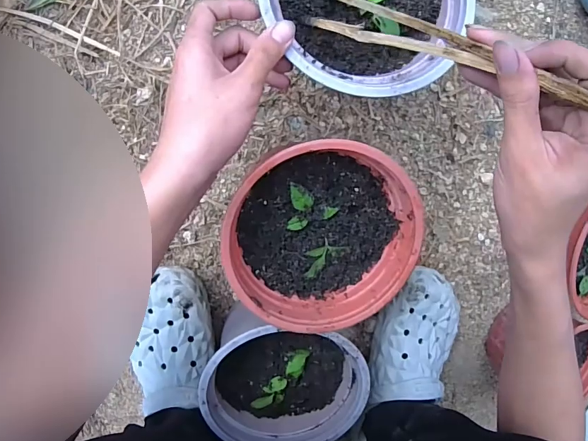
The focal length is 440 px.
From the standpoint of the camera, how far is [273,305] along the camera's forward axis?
0.391 metres

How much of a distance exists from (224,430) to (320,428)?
0.358ft

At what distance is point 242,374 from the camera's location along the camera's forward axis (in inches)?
17.88

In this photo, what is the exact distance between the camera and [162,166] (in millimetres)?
276

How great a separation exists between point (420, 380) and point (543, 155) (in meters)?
0.370

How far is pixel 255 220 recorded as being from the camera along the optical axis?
1.270 ft

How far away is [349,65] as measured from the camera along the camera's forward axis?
0.351 metres

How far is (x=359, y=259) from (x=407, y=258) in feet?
0.166

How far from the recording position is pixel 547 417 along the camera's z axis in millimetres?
300

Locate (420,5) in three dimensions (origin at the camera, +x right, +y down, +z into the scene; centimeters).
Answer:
(10.9, -18.9, 33.7)

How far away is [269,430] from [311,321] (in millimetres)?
164

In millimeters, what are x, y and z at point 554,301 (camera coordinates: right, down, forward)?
(177, 55, 256)

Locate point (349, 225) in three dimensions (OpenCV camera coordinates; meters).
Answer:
(0.052, 0.005, 0.407)

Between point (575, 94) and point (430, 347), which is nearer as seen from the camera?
point (575, 94)

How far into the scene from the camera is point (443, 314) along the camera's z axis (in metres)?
0.522

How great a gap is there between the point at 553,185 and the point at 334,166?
210mm

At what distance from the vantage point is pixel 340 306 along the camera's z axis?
1.358 ft

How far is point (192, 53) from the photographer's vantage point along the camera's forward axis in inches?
11.06

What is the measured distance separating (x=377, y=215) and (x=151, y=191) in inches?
8.49
